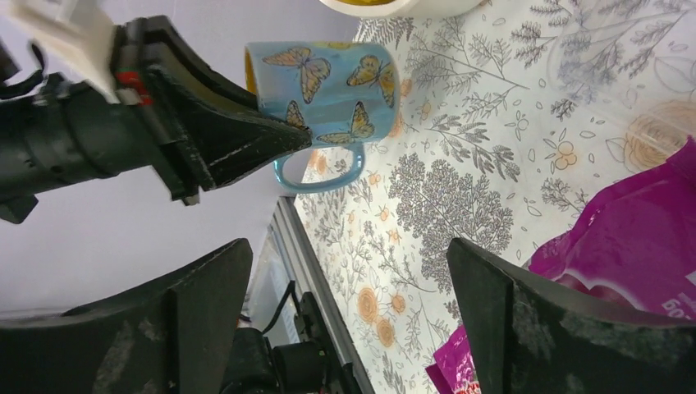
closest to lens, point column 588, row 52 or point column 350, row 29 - point column 588, row 52
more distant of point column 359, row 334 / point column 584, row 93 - point column 359, row 334
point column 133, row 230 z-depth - 59.6cm
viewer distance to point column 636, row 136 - 19.3cm
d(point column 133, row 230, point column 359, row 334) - 43.4cm
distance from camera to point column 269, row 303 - 67.2cm
